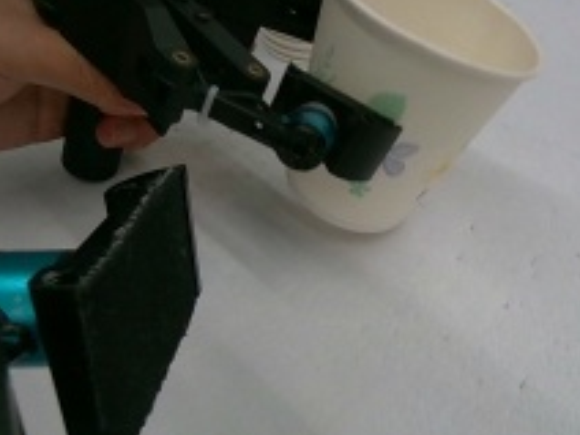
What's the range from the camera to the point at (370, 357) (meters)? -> approx. 0.193 meters
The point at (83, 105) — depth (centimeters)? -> approx. 24.1 centimeters
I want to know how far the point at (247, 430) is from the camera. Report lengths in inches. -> approx. 6.9 inches
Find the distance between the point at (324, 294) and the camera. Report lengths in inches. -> approx. 8.5 inches
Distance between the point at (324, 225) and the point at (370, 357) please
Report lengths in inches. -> approx. 2.6 inches
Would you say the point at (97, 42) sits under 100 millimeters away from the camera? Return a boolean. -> false
